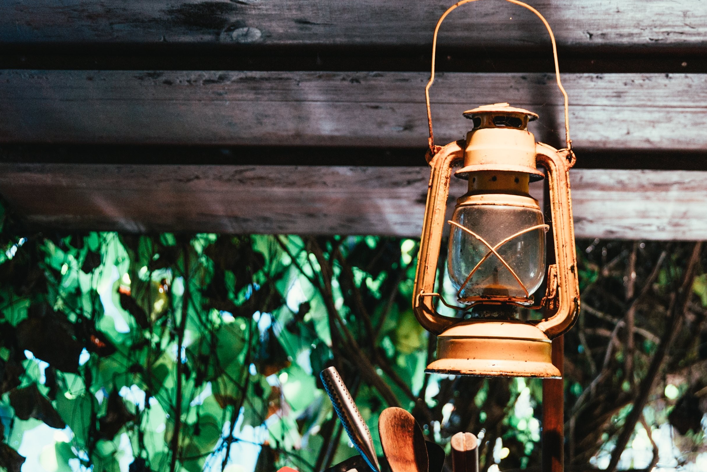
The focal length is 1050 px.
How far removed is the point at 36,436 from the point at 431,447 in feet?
4.95

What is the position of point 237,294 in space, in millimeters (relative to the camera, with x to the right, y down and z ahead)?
(-278, 143, 2599)

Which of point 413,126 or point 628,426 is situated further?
point 628,426

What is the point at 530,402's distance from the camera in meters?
2.74

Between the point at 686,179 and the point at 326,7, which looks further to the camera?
the point at 686,179

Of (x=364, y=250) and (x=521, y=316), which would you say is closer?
(x=521, y=316)

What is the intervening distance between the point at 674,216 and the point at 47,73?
1143 mm

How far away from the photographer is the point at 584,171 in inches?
72.9

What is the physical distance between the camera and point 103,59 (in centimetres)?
171

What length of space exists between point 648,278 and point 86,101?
161 cm

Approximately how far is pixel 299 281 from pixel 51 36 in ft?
3.91

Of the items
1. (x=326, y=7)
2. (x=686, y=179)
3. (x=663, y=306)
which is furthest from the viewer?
(x=663, y=306)

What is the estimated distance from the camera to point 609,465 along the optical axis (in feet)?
8.76

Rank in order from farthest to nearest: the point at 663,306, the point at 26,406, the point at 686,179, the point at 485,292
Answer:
the point at 663,306 → the point at 26,406 → the point at 686,179 → the point at 485,292

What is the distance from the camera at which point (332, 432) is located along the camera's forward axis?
2.66 metres

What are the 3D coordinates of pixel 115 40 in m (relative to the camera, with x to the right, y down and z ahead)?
(-0.36, -0.29, 1.68)

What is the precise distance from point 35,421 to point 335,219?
90 centimetres

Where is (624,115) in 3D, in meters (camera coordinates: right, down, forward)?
(0.45, -0.20, 1.71)

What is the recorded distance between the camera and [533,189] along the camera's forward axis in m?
2.00

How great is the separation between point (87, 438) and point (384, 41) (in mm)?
1311

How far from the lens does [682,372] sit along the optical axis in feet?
9.46

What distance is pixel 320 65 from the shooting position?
167 centimetres

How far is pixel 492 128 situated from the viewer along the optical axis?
1.26 m
